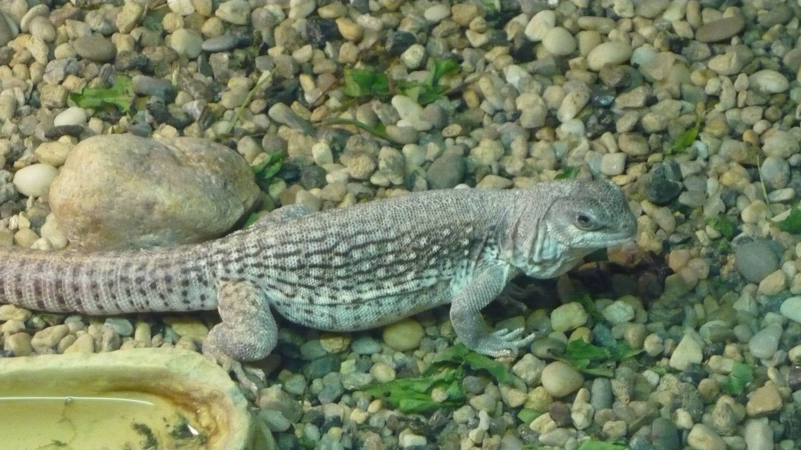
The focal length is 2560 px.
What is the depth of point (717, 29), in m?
1.034
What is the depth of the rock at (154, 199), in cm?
95.0
